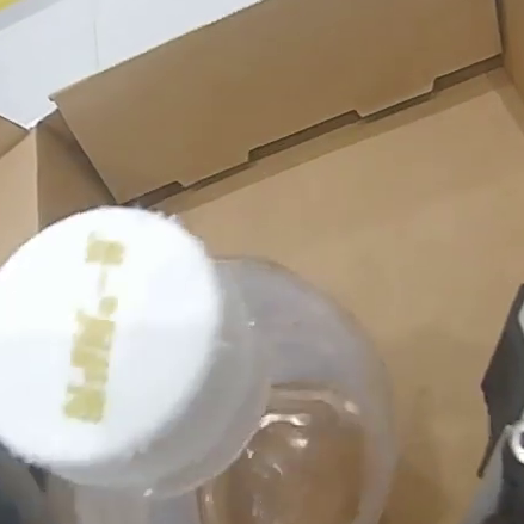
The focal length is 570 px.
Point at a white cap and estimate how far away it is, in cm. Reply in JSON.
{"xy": [110, 359], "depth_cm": 6.9}
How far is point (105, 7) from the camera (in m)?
1.763
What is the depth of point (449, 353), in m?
0.226
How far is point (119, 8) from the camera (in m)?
1.739
